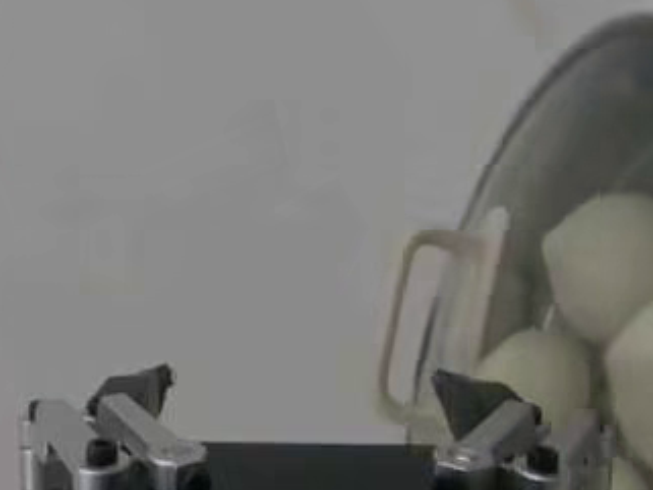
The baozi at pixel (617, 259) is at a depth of 335 millimeters.
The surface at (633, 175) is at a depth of 362 millimeters.
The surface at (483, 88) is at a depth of 643 millimeters.
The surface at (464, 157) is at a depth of 629 millimeters.
